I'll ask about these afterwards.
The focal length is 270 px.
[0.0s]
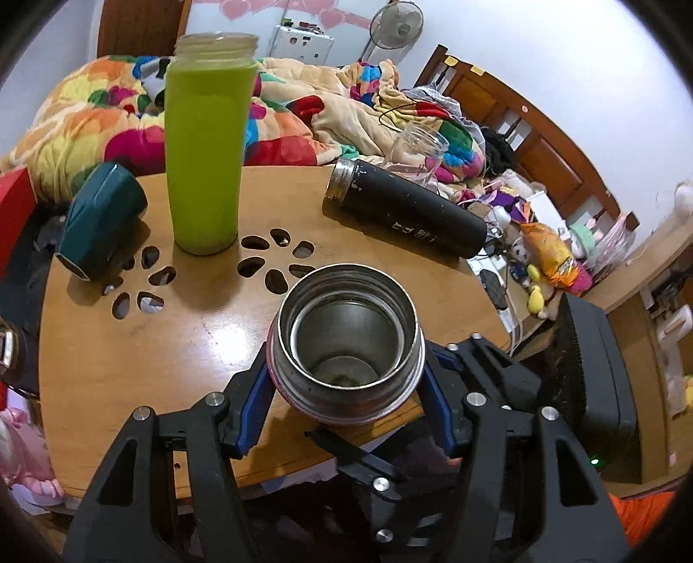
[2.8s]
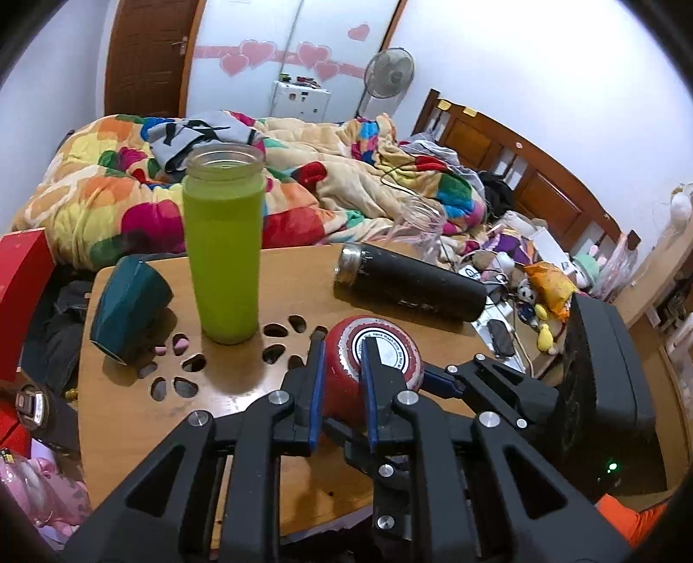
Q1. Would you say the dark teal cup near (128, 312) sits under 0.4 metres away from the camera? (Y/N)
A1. Y

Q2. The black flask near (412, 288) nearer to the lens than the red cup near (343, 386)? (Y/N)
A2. N

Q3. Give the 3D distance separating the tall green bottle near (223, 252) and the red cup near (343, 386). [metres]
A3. 0.121 metres

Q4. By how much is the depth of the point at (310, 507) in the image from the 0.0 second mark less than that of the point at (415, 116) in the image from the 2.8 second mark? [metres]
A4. 1.324 metres

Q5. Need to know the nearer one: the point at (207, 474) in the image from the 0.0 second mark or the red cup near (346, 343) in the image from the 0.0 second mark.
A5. the point at (207, 474) in the image from the 0.0 second mark

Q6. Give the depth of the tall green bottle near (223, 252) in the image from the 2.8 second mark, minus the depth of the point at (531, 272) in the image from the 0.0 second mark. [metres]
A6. -0.558 metres

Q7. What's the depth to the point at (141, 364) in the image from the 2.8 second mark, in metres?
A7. 0.195 metres

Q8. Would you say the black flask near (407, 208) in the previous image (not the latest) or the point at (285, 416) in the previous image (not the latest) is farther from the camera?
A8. the black flask near (407, 208) in the previous image (not the latest)

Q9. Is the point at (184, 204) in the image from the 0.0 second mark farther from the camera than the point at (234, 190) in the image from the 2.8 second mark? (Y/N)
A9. Y

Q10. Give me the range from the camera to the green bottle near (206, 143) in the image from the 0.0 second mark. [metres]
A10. 0.136 metres

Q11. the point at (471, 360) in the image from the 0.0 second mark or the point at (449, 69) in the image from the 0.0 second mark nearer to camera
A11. the point at (471, 360) in the image from the 0.0 second mark

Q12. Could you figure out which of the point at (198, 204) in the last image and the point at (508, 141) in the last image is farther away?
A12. the point at (508, 141) in the last image

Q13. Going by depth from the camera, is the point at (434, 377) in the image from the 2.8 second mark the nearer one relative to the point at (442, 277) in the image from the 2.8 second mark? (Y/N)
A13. Y

